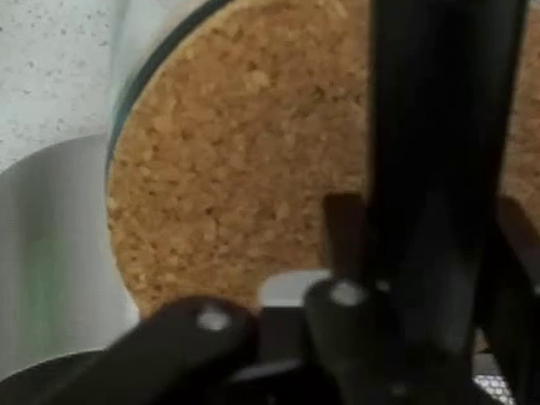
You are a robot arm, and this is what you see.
Estimate the camera's range to the black ladle at column 453, row 39. 0.137 m
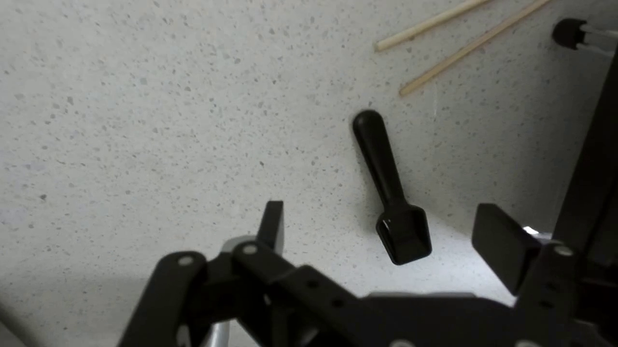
Estimate the camera's range to pixel column 301, row 253. 0.349 m
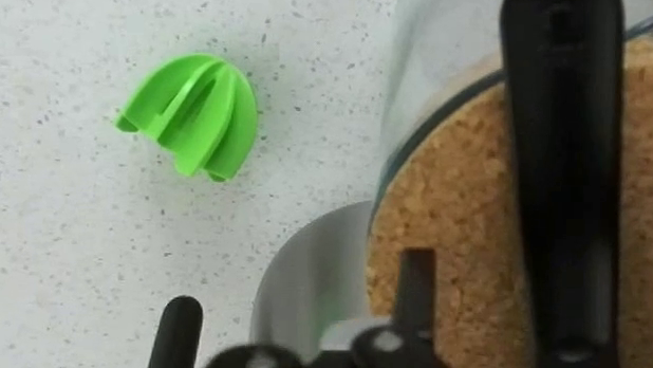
Estimate the camera's range to the black ladle at column 567, row 179. 0.143 m
